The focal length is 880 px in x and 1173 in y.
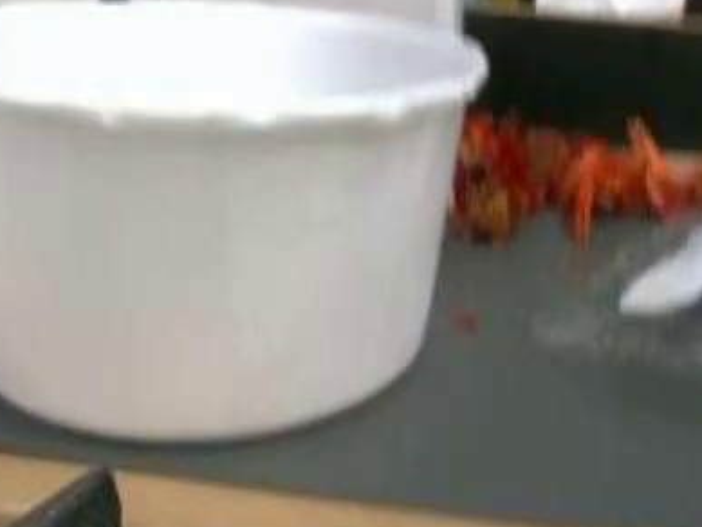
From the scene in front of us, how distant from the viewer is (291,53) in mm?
462

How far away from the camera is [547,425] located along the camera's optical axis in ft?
1.07

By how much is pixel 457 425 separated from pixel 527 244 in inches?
7.65

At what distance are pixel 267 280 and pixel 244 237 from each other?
0.57 inches

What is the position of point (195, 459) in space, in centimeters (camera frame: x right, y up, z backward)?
(-5.3, -5.1, -30.1)

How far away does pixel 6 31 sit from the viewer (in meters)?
0.39

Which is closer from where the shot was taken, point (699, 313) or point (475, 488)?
point (475, 488)

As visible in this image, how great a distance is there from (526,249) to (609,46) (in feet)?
0.89

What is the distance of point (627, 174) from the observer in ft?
1.86

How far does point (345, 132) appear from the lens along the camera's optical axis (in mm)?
275

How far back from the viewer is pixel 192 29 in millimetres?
454

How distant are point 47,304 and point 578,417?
0.19m

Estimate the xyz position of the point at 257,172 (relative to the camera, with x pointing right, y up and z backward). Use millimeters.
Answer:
(-27, 20, -268)

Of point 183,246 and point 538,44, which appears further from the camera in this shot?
point 538,44

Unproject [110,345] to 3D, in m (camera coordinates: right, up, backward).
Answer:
(-0.078, -0.021, -0.292)

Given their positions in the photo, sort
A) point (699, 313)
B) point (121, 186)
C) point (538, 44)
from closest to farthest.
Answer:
point (121, 186) → point (699, 313) → point (538, 44)

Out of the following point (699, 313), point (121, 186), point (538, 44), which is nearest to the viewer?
point (121, 186)

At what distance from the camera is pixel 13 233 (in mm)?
284

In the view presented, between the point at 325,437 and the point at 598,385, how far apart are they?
0.395 ft

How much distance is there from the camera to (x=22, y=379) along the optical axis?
1.017 feet

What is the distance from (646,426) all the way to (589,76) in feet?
1.40

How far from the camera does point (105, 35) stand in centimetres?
42.4
